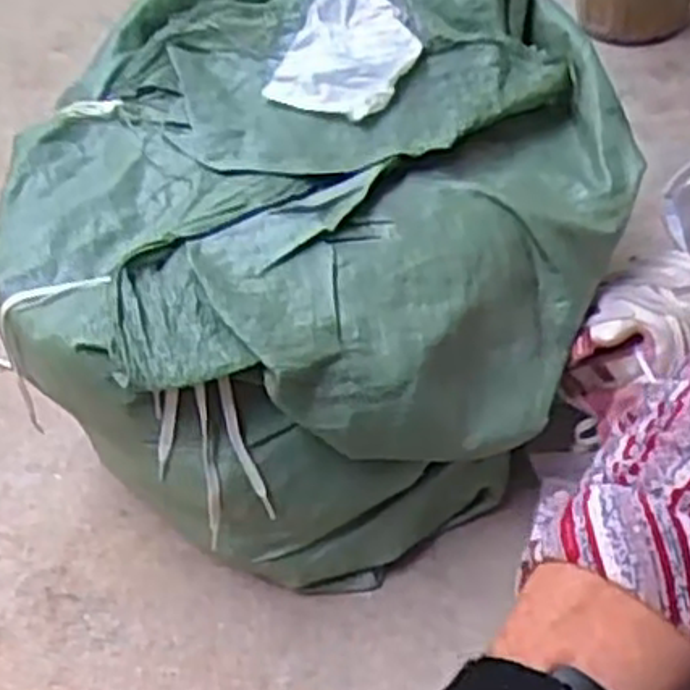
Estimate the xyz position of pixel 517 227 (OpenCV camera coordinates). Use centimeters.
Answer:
(14.1, -9.5, 85.2)

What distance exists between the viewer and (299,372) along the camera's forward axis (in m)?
0.714

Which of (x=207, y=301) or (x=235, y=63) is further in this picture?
(x=235, y=63)

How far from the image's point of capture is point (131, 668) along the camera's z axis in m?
0.838

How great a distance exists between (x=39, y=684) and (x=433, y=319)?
17.47 inches

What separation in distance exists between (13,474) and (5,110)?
63.2cm

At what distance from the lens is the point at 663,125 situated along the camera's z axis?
139.2 centimetres

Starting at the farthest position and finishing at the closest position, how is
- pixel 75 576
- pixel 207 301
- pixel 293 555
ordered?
pixel 75 576
pixel 293 555
pixel 207 301

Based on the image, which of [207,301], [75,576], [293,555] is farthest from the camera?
[75,576]

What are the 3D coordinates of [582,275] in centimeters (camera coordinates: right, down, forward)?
(20.1, -5.8, 88.4)

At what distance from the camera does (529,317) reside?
33.56 inches

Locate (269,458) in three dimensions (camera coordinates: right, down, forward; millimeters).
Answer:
(-57, 85, 770)

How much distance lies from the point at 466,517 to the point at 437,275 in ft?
0.797

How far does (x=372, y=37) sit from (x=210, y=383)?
0.405 meters

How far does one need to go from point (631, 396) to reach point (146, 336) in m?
0.412

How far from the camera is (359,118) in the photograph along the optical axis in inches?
37.03

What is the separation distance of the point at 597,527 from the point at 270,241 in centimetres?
53.4

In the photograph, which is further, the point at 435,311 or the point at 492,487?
the point at 492,487

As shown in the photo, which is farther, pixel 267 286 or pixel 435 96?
pixel 435 96

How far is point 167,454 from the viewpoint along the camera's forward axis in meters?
0.766

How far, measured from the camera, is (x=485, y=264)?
0.819 meters

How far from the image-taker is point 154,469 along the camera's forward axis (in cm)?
78.6

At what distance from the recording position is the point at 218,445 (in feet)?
2.481
